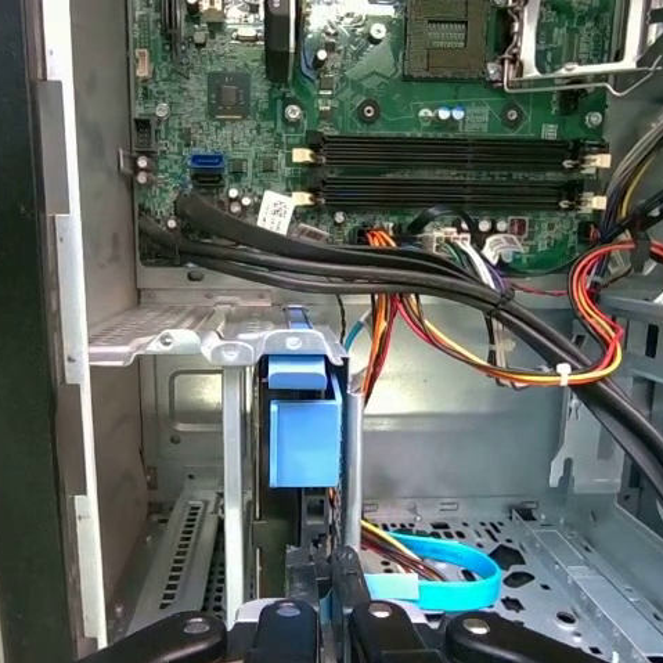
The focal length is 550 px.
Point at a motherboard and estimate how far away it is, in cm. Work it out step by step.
Location: (371, 111)
Endpoints: (134, 135), (601, 135)
Size in the image = 601 − 134 = 467 px
Real size ≈ 24.1 cm
Depth = focal length × real size ÷ size in the image = 550 × 24.1 ÷ 467 = 28.4 cm
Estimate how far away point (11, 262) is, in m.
0.134
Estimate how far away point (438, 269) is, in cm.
23.6
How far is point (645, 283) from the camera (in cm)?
28.9
